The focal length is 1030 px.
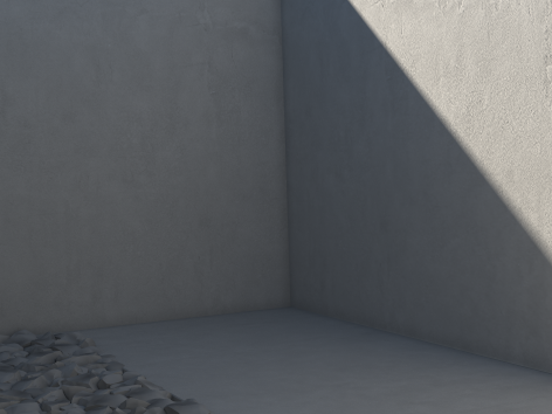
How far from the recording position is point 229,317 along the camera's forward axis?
6884 millimetres

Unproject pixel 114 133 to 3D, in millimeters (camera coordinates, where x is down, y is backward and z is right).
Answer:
(-469, -6657, -1037)

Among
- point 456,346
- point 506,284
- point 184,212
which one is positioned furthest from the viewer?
point 184,212

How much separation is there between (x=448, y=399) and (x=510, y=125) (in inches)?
56.1

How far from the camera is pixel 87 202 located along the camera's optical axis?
260 inches

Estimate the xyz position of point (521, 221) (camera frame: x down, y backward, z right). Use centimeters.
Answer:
(7, -502, 120)

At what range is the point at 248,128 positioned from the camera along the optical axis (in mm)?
7079

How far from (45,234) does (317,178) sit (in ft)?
5.85

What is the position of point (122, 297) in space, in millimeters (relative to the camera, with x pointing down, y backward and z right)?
(586, -6722, -994)

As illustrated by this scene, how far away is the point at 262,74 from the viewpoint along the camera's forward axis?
711 centimetres

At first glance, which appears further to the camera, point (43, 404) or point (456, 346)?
point (456, 346)

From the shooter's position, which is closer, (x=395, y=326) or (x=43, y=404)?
(x=43, y=404)

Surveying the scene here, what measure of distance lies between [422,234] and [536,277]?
3.13ft

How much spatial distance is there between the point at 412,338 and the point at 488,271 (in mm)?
815

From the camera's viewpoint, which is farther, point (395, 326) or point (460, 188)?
point (395, 326)

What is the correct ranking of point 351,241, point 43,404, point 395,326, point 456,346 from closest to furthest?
point 43,404
point 456,346
point 395,326
point 351,241

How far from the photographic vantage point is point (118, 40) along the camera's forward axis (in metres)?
6.65

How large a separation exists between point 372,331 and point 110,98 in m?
2.22

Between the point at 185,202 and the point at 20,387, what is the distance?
2.23 meters

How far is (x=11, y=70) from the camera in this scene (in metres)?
6.35

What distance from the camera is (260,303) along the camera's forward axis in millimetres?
7167

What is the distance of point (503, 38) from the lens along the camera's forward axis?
16.6ft

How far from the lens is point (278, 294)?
23.7 feet
